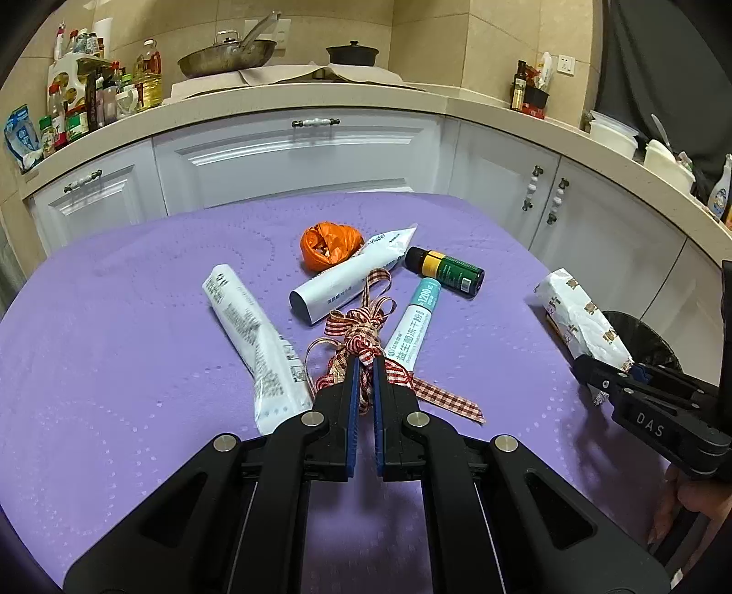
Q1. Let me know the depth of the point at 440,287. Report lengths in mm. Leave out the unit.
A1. 224

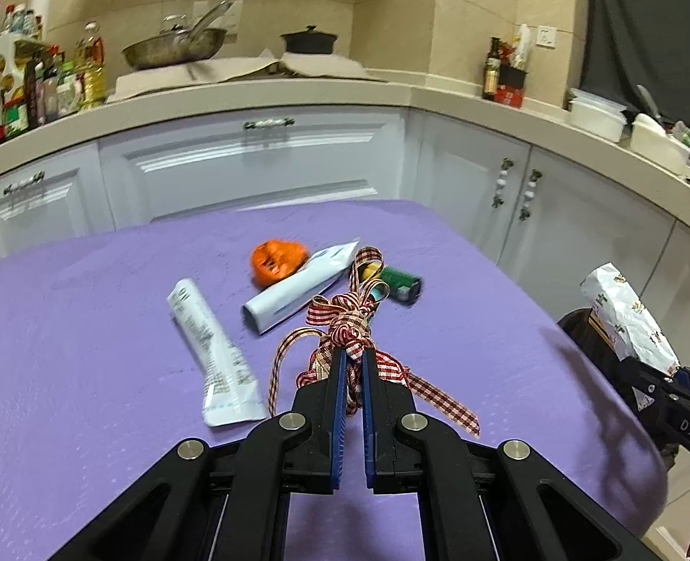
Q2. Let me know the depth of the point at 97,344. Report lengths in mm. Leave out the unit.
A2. 224

